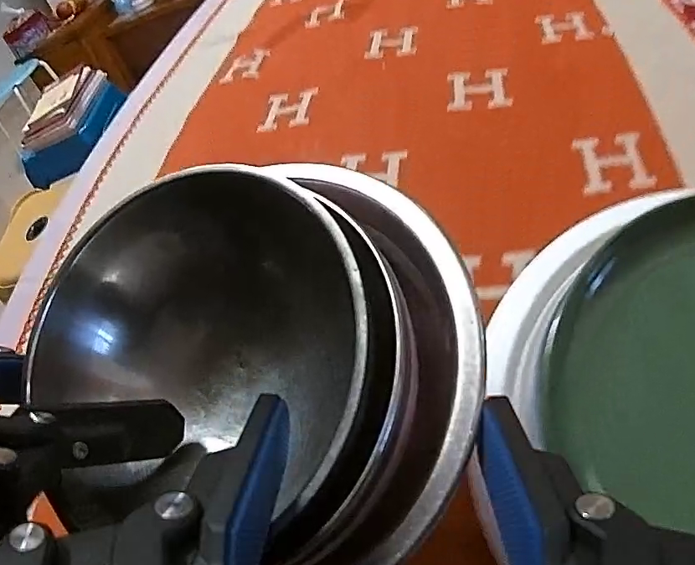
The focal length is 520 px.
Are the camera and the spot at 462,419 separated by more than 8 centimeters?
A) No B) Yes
B
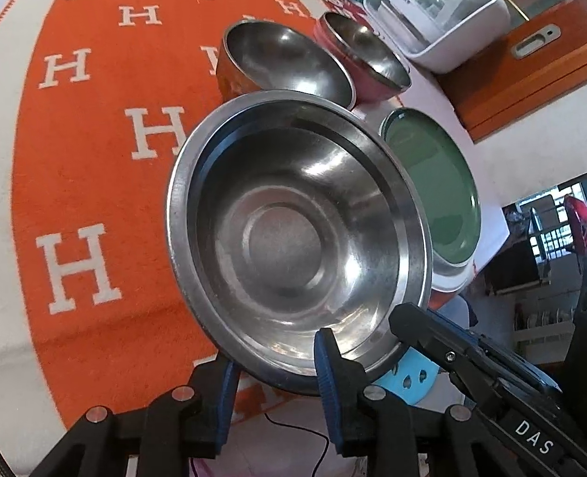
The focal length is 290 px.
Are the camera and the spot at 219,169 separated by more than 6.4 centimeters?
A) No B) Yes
B
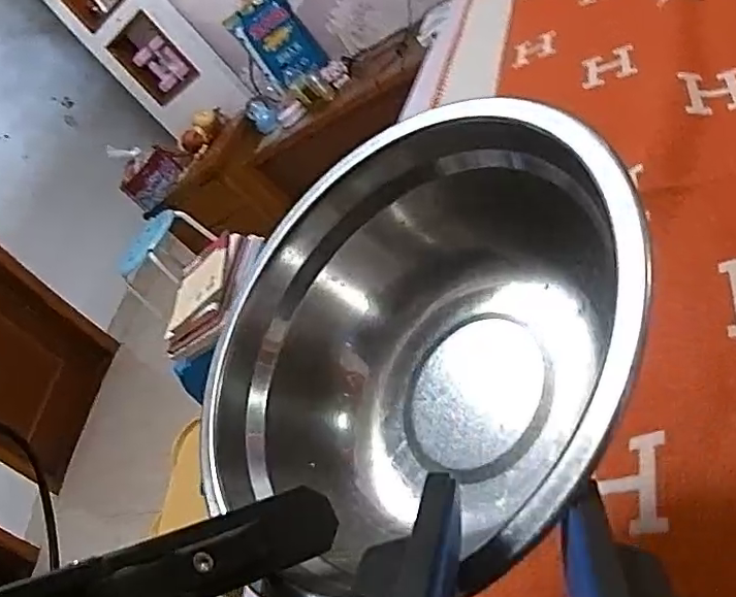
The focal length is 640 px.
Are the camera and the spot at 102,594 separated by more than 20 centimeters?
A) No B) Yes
A
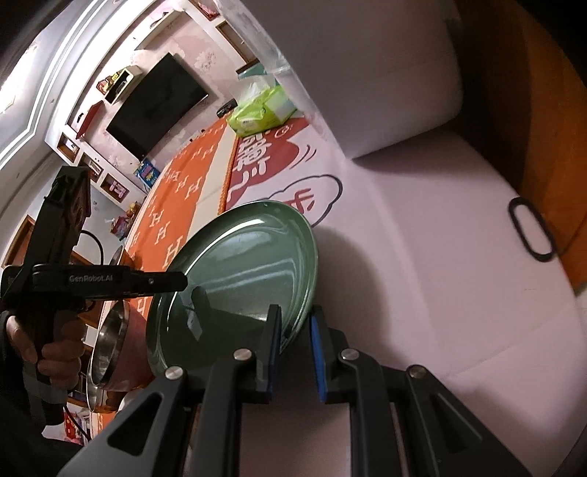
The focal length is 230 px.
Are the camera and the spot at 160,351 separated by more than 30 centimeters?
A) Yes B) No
B
